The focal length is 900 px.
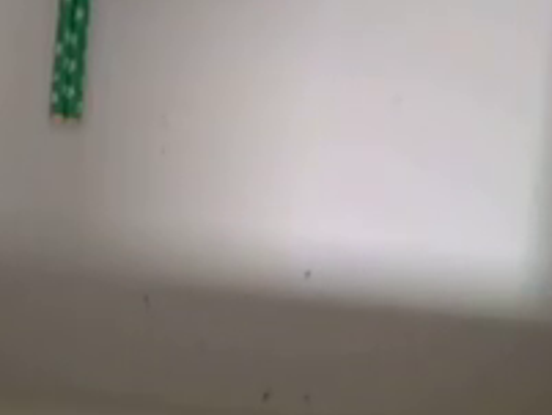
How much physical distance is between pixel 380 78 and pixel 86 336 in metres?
0.181

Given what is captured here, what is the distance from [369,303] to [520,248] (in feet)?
0.237

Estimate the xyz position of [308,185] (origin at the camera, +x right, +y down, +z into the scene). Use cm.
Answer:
(1.4, -1.1, 42.0)

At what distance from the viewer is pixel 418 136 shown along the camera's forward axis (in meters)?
0.419

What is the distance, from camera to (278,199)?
419 millimetres

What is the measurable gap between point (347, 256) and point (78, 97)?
5.70 inches

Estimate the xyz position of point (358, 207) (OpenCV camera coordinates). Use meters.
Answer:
(0.037, 0.000, 0.420)

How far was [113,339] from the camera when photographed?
0.417 metres

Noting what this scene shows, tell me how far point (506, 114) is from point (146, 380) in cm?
20.5

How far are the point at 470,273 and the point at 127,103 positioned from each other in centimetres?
17.6

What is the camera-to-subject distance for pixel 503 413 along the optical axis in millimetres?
422

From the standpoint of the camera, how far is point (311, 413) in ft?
1.387

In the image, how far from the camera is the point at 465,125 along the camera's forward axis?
1.371 feet

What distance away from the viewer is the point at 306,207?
41.9 centimetres

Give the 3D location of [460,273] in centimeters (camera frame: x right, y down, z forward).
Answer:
(8.3, 3.0, 42.0)

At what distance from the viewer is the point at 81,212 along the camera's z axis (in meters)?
0.416

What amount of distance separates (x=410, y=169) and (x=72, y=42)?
0.547 feet

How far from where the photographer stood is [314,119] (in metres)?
0.419
